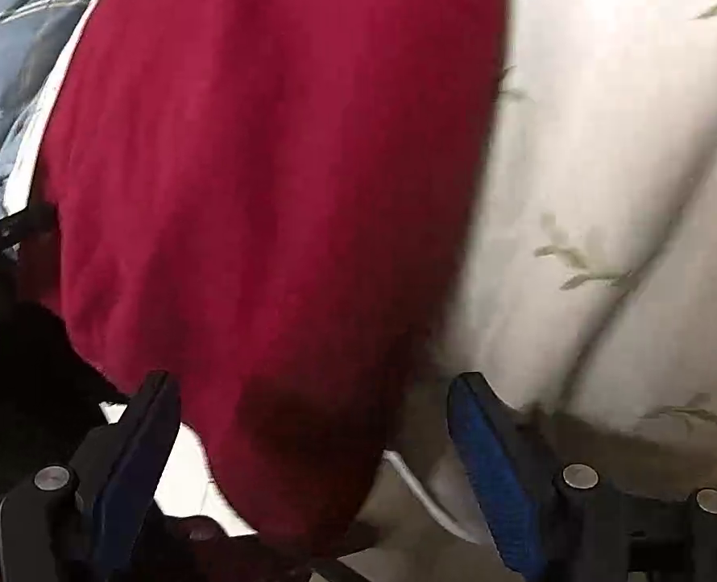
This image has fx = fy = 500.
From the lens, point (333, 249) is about 12.5 centimetres away.
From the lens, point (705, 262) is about 7.3 centimetres away.
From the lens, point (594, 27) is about 8.2 centimetres away.
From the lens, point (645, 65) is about 7.4 centimetres away.
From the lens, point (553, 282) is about 9.6 centimetres away.
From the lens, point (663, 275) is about 8.1 centimetres away.
